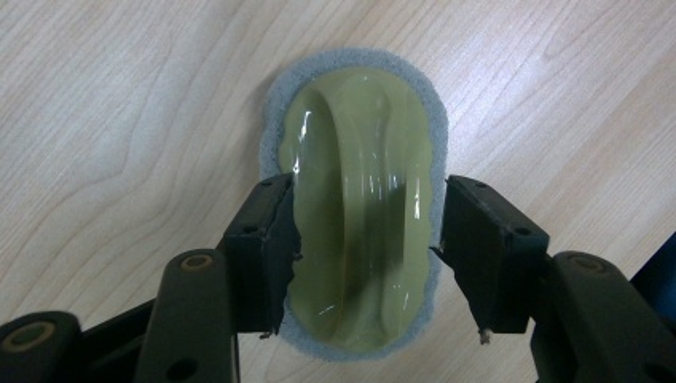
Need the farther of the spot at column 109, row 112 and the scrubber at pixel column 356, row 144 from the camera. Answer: spot at column 109, row 112
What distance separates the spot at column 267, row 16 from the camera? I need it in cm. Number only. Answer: 15
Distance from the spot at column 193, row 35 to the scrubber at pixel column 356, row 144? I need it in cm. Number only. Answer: 9
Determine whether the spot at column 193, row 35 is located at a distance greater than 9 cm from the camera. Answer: yes
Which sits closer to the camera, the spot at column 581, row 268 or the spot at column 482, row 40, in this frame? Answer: spot at column 581, row 268
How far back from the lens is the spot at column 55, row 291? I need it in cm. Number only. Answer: 16
